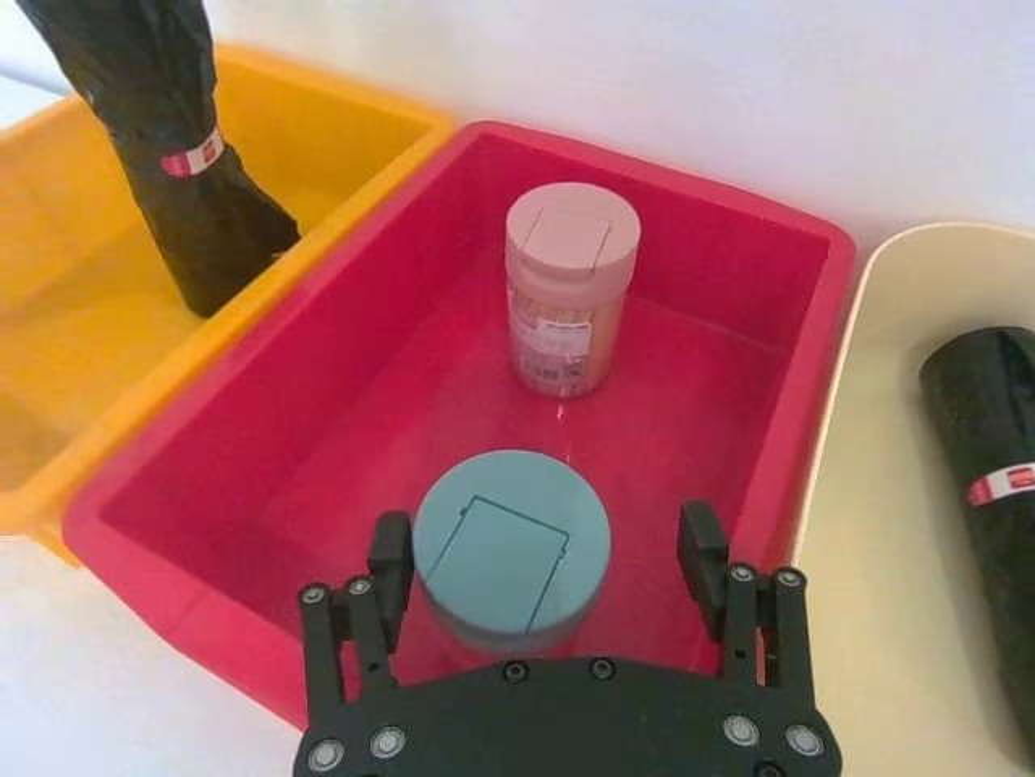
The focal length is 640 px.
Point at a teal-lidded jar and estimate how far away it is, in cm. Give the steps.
Location: (510, 559)
Edge pixels: (428, 596), (596, 492)
Span in pixels = sqrt((596 - 428)**2 + (596 - 492)**2) = 198 px
Physical span ~ 5.0 cm
Depth = focal length * physical span / span in pixels = 640 * 5.0 / 198 = 16.2 cm
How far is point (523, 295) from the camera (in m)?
0.242
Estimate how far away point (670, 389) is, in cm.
29.0
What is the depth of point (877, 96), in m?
0.245
